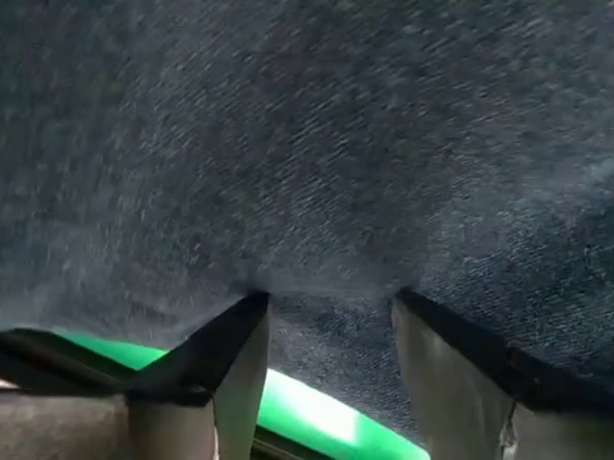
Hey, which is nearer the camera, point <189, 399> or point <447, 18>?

point <189, 399>

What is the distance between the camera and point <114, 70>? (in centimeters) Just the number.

8.1

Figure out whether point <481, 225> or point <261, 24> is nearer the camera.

point <261, 24>

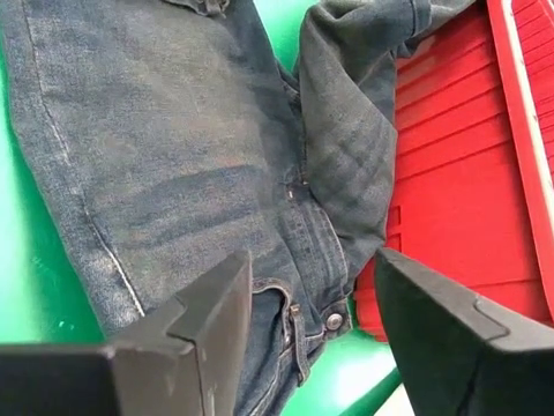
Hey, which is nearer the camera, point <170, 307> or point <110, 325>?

point <170, 307>

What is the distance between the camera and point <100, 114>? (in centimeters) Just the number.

24.8

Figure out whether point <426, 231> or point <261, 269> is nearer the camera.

point <261, 269>

